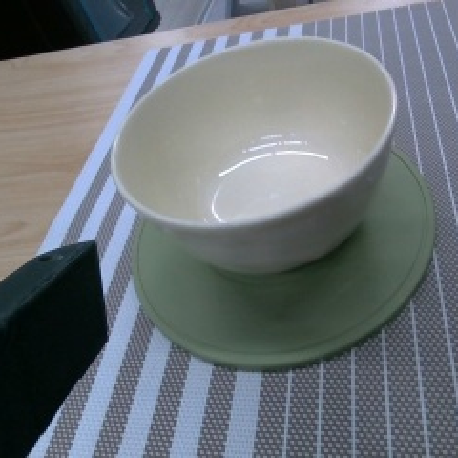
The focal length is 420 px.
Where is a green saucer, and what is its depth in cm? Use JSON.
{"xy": [279, 319], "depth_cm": 18.4}
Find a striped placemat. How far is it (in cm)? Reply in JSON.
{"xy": [434, 392], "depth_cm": 15.7}
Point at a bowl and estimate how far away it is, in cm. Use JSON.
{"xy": [250, 147], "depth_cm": 23.1}
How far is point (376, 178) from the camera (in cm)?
15.7
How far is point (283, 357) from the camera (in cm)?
17.3
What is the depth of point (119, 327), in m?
0.206
